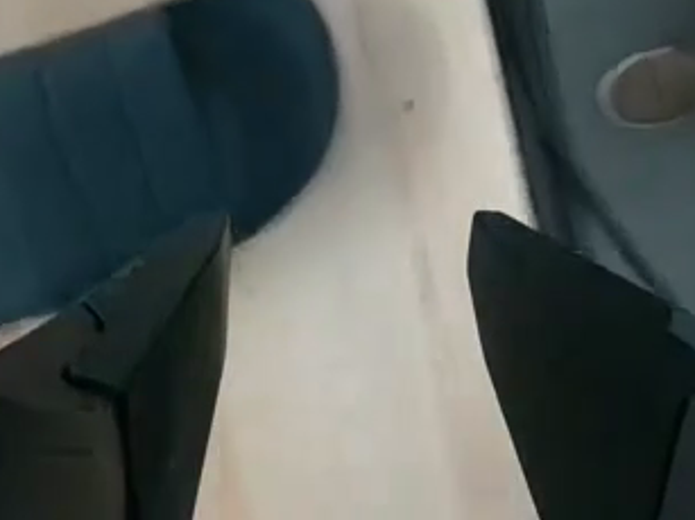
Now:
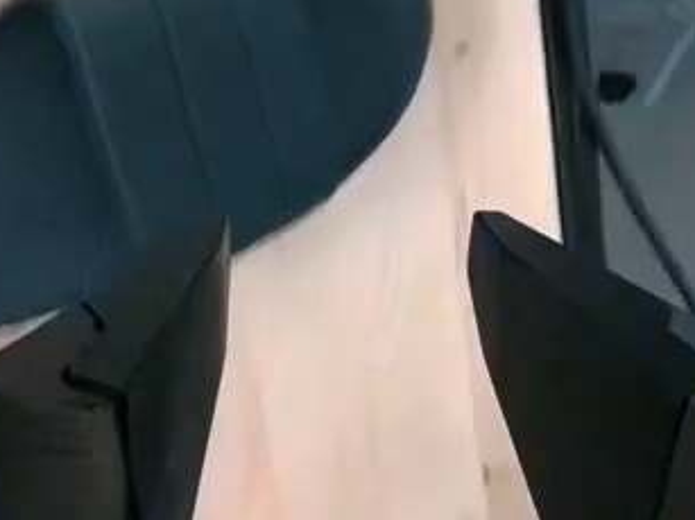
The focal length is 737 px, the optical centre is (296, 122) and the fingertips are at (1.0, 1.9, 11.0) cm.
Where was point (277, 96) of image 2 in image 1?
[162, 143]
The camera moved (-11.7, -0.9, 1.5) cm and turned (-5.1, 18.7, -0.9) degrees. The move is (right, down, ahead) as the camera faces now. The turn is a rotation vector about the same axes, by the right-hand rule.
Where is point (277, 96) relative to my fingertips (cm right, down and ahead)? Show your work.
Same point in image 1: (162, 143)
Lens distortion: small
Without the rotation = (162, 143) rotated by (5.1, -18.7, 0.9) degrees = (-113, 71)
Parallax in x = -113 - 277 = -390 px
Pixels from centre = -113 - 296 = -409 px
Depth = (focal length * move right - pixels from centre * move ahead) / parallax = (737 * (-11.7) - (-409) * 1.5) / (-390) = (-8622.9 - (-613.5)) / (-390) = -8009.4 / (-390) = 20.5 cm
Right of the camera = (x - centre x) * depth / focal length = (277 - 296) * 20.5 / 737 = -0.5 cm
Down from the camera = (y - centre y) * depth / focal length = (96 - 122) * 20.5 / 737 = -0.7 cm
Offset = (right, down, depth) - fingertips = (-0.5, -0.7, 20.5) - (1.0, 1.9, 11.0) = (-1.5, -2.6, 9.5) cm
If I closed now, would that point be between the fingertips? no
